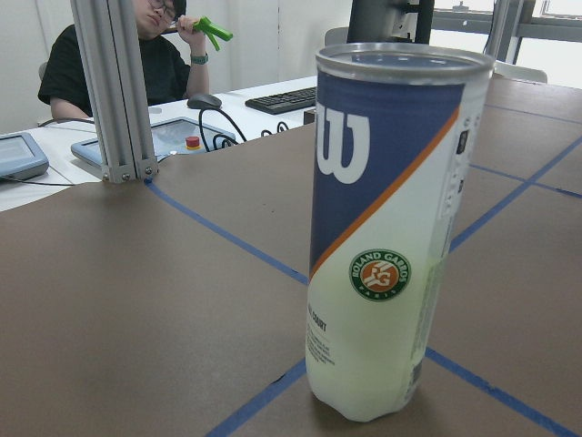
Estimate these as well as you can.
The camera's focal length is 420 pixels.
Comparing the point at (113, 172) with the point at (63, 124), the object at greater depth is the point at (63, 124).
The z-distance from the camera to the point at (95, 54) is forty-eight centimetres.
As for the point at (91, 93) and the point at (536, 127), the farther away is the point at (536, 127).
Between the point at (113, 172) and the point at (63, 124), the distance is seventy-three centimetres.
In the depth comparison of the point at (513, 401) and the point at (75, 263), the closer one is the point at (513, 401).
The actual distance between the point at (536, 127) and the point at (91, 93) is close to seventy-nine centimetres.
